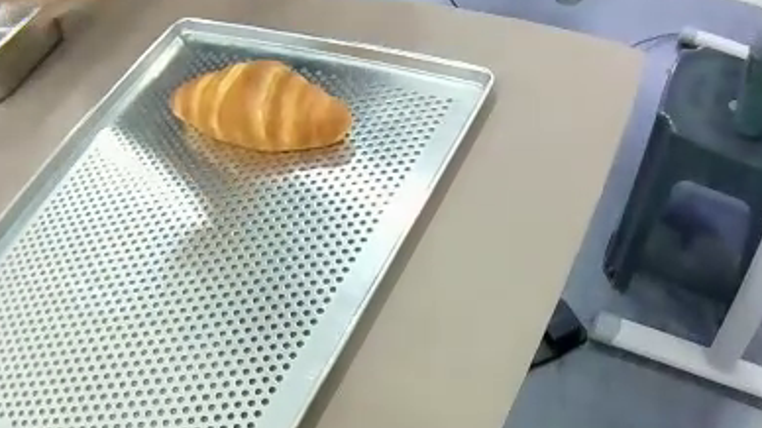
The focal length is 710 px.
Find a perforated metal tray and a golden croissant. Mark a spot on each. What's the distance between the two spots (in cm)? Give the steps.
Perforated metal tray: at (181, 324), depth ~ 44.1 cm
Golden croissant: at (262, 105), depth ~ 47.7 cm
Gap across the image ~ 15.8 cm
Depth gap = 47.7 - 44.1 = 3.6 cm
Distance = sqrt(gap across the image**2 + depth gap**2) = sqrt(15.8**2 + 3.6**2) = 16.2 cm
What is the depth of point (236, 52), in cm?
58.5
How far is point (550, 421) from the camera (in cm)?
125.4
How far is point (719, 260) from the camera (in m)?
1.335
